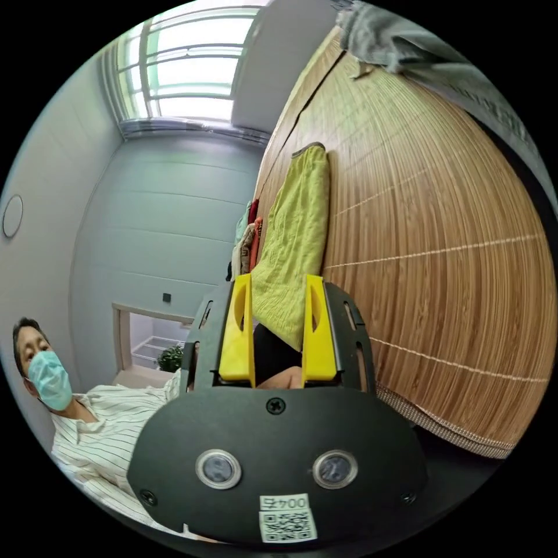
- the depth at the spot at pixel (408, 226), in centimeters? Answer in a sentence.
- The spot at pixel (408, 226) lies at roughly 10.6cm from the camera.
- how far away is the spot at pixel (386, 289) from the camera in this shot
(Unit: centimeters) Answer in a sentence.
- The camera is separated from the spot at pixel (386, 289) by 12.4cm.
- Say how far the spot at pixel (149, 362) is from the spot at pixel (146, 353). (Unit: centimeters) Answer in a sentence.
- The vector from the spot at pixel (149, 362) to the spot at pixel (146, 353) has a length of 38.1cm.
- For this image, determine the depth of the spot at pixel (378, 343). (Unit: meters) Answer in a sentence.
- The range from the camera to the spot at pixel (378, 343) is 0.121m.
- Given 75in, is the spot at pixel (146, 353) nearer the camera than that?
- No
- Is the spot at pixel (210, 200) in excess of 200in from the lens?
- No
